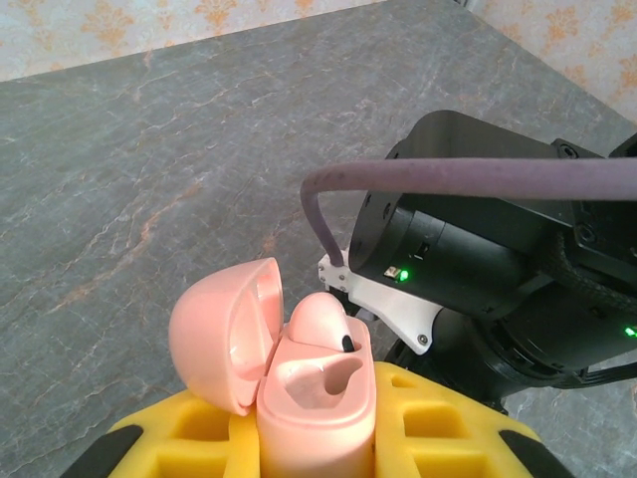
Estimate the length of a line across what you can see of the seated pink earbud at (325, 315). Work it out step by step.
True size ≈ 1.2 cm
Endpoints: (319, 346), (330, 294)
Apparent size = √((330 - 319)² + (346 - 294)²) = 53 px
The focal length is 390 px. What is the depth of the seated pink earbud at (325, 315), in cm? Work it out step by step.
Distance = focal length · true size / apparent size = 390 · 1.2 / 53 = 8.8 cm
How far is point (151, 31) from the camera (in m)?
0.510
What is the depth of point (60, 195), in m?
0.372
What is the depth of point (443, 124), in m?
0.129
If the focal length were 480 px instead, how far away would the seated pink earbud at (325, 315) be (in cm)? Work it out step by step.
Distance = focal length · true size / apparent size = 480 · 1.2 / 53 = 10.9 cm
